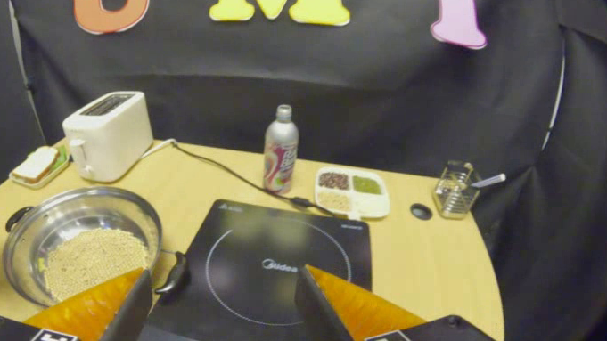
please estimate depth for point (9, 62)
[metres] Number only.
0.499
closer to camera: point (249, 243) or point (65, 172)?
point (249, 243)
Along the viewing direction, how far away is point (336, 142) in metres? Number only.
0.784
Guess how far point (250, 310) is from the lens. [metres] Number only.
0.299
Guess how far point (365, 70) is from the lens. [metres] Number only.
0.679
